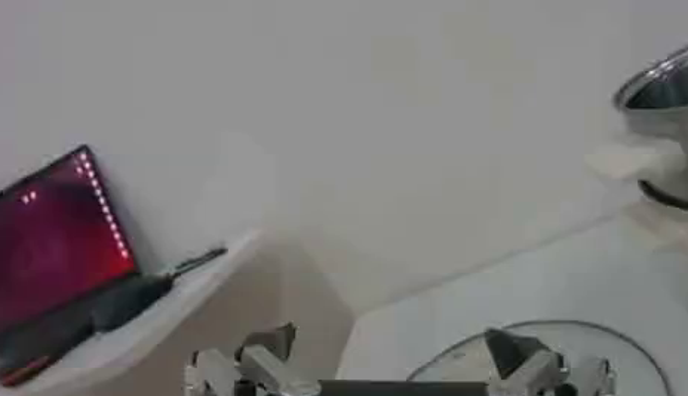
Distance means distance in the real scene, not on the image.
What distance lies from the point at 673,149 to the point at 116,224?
79.8 cm

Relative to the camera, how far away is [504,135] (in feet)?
2.271

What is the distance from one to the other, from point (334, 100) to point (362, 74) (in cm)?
5.6

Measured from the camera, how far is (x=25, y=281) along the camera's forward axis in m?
0.881

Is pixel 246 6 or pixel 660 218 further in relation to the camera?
pixel 246 6

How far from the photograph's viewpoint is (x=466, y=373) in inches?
21.04

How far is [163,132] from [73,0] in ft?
0.764

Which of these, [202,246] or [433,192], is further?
[202,246]

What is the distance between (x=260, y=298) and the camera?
86.3 cm

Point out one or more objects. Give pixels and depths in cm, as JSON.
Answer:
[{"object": "laptop", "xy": [37, 251], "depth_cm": 86.9}]

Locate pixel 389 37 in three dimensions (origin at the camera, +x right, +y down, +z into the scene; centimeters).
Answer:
(6.4, -22.3, 68.6)

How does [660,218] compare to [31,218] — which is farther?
[31,218]

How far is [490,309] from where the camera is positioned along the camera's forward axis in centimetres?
63.6

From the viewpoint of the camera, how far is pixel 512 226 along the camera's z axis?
729mm

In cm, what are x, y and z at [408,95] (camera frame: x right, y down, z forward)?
(9.3, -14.6, 70.4)

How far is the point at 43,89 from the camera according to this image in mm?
823

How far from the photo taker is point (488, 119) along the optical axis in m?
0.690

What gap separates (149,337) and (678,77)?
56.1cm
